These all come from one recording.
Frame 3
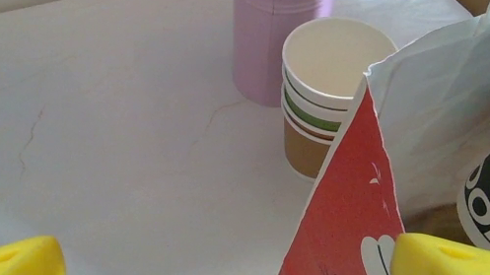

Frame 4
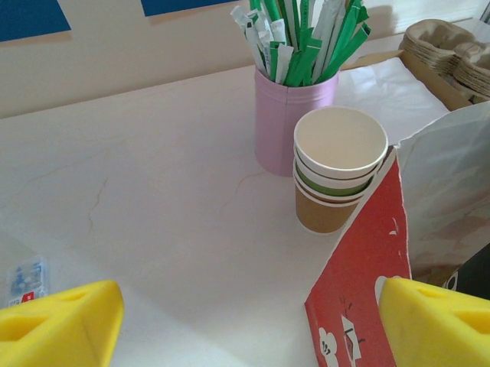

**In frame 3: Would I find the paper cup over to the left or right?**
right

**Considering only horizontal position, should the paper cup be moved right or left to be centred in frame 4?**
left

